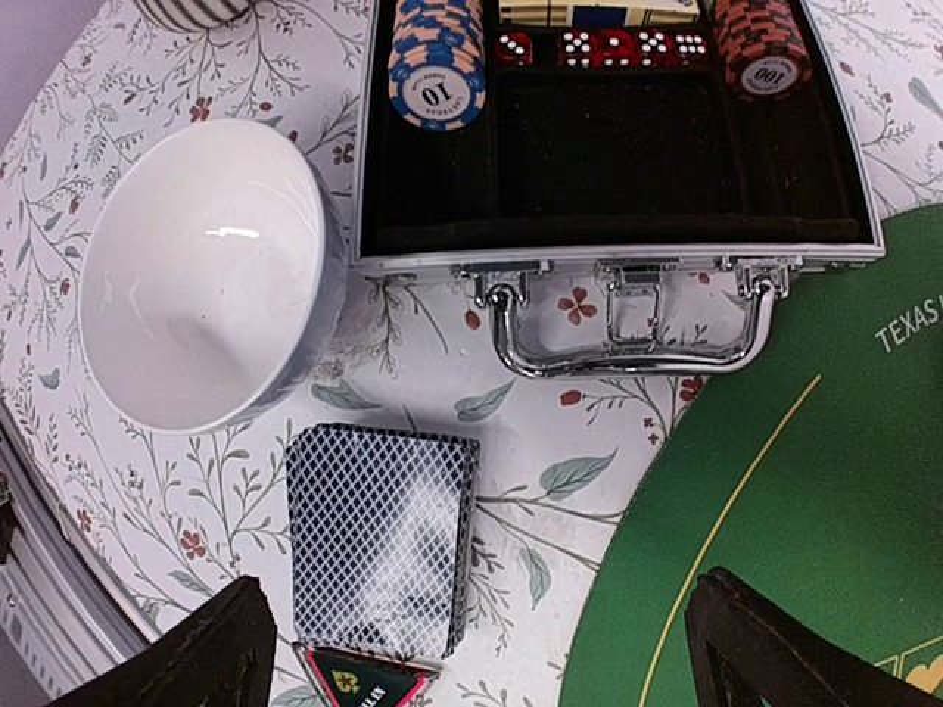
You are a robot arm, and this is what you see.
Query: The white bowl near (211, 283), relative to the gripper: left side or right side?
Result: Left.
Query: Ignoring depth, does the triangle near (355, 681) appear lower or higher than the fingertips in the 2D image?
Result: The triangle near (355, 681) is lower in the 2D image.
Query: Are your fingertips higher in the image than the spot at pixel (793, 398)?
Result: No.
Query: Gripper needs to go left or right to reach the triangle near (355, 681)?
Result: Left.
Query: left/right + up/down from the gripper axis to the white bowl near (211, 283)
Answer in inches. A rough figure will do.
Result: 5 inches left / 1 inch up.
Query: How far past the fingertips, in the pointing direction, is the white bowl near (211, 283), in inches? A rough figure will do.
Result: Approximately 6 inches.
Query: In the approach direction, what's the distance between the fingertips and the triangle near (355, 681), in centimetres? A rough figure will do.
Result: Approximately 4 centimetres.
